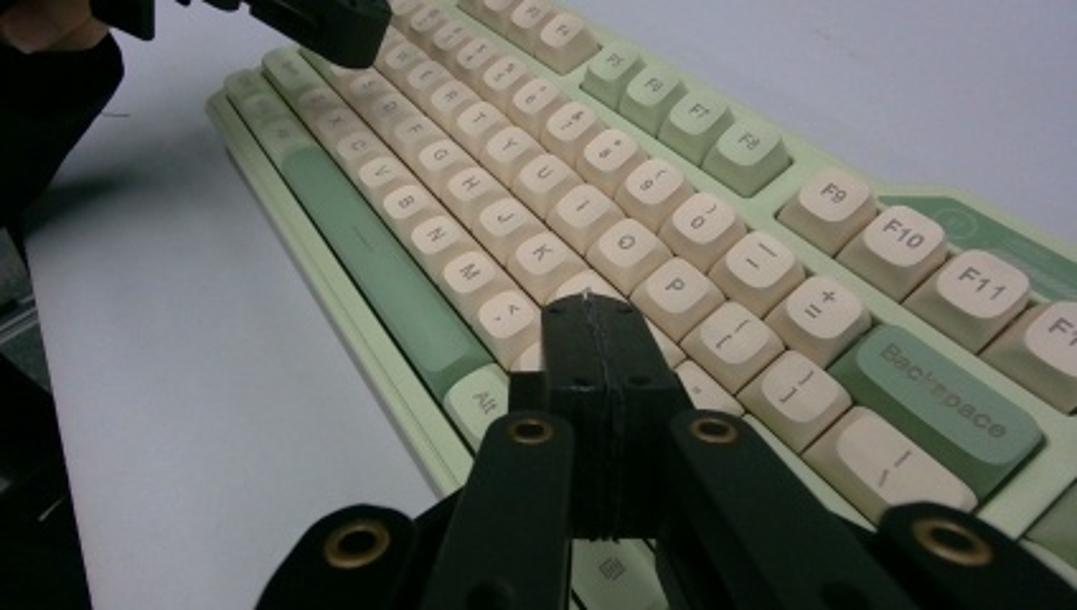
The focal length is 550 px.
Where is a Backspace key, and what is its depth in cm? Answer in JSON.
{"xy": [946, 392], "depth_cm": 11.3}
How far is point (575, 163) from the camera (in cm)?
17.6
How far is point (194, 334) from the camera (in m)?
0.20
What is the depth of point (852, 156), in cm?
19.6
